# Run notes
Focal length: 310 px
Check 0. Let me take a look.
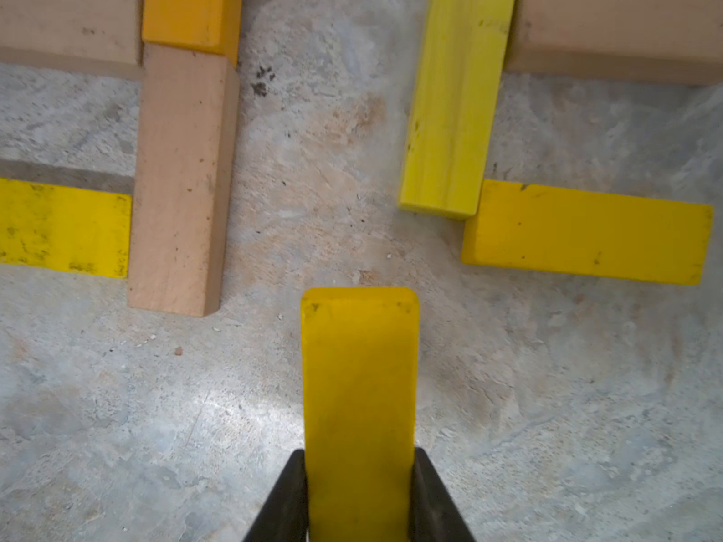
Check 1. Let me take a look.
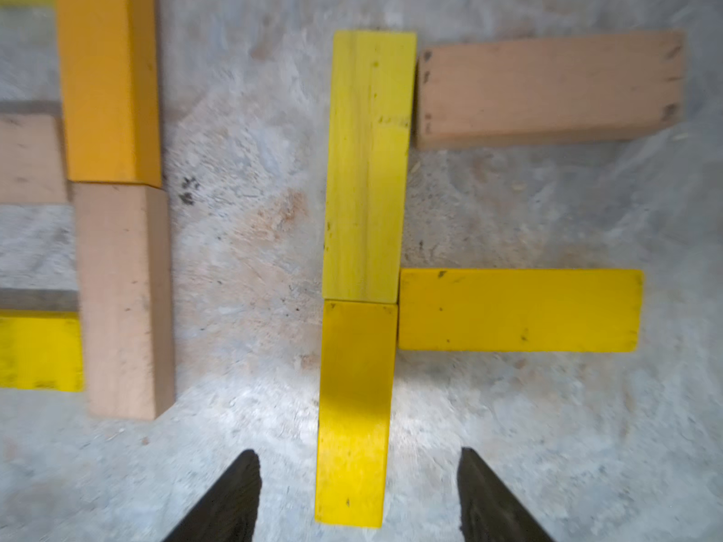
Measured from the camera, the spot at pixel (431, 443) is 14.1 cm away.
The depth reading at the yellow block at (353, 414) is 12.4 cm.
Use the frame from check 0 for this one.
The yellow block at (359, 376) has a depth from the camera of 7.4 cm.
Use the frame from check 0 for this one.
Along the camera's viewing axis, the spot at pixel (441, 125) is 11.8 cm out.
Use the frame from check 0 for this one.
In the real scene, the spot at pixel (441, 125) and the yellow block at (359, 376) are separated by 9.2 cm, point to point.
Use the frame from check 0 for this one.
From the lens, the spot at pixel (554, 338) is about 14.0 cm away.
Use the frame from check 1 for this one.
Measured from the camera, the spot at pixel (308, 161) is 13.2 cm away.
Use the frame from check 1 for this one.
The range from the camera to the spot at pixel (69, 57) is 11.4 cm.
